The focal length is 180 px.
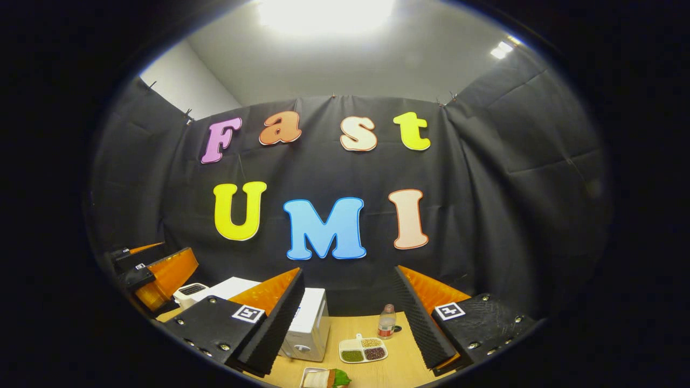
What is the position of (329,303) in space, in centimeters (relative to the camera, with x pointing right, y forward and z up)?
(-8.0, 66.2, -56.4)

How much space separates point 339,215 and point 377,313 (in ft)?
1.94

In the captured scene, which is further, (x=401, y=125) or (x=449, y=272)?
(x=401, y=125)

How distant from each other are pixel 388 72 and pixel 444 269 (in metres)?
2.12

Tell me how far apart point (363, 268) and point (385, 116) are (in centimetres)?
88.8

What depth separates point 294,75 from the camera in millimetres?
1466

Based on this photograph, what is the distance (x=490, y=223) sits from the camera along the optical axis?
1.871 feet

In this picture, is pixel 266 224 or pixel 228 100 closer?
pixel 266 224

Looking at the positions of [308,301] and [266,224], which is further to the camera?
[266,224]

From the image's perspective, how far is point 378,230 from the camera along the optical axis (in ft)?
2.42

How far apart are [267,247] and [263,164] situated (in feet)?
1.42

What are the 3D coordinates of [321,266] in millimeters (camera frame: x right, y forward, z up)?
(-109, 701, -346)

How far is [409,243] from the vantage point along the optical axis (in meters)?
0.72

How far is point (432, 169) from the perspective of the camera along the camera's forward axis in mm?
789

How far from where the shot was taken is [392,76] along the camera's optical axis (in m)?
1.47

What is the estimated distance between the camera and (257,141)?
75.4 centimetres

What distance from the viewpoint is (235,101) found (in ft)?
5.54
